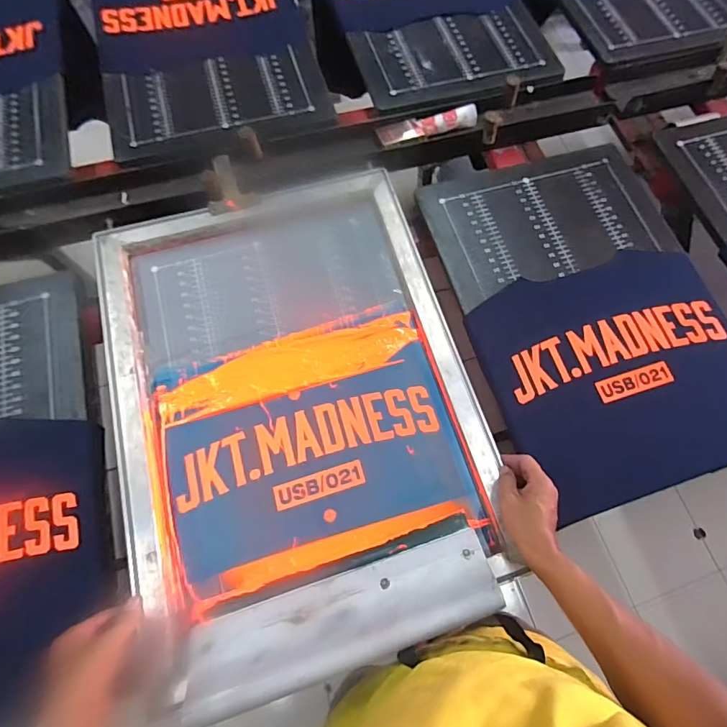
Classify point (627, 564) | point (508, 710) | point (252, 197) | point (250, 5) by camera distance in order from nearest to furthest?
point (508, 710) < point (252, 197) < point (250, 5) < point (627, 564)

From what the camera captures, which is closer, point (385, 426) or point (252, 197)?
point (385, 426)

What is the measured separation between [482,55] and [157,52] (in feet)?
2.066

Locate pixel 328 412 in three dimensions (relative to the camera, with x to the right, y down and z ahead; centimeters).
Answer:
(-4.3, 7.0, 63.0)

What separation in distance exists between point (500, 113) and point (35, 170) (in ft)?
2.635

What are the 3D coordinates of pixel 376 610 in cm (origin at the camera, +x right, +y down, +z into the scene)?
(1.8, 27.9, 48.5)

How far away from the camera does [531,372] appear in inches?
24.61

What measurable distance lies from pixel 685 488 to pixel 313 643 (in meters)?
1.261

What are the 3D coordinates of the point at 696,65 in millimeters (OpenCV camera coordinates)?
(648, -578, 802)

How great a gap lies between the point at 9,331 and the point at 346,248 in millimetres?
500

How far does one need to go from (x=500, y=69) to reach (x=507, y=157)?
206 millimetres

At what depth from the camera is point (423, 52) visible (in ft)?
2.973

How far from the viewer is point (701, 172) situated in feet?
2.393

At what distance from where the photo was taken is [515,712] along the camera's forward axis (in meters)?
0.299

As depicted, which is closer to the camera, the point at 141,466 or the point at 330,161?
the point at 141,466

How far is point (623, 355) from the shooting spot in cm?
61.8

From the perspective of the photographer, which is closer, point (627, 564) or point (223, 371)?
point (223, 371)

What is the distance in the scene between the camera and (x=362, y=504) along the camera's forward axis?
0.579 metres

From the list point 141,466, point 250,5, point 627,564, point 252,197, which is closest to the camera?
point 141,466

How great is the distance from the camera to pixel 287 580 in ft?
1.764

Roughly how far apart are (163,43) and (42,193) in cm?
39.2

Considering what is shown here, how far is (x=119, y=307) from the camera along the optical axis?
699 mm

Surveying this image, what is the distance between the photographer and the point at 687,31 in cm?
85.9
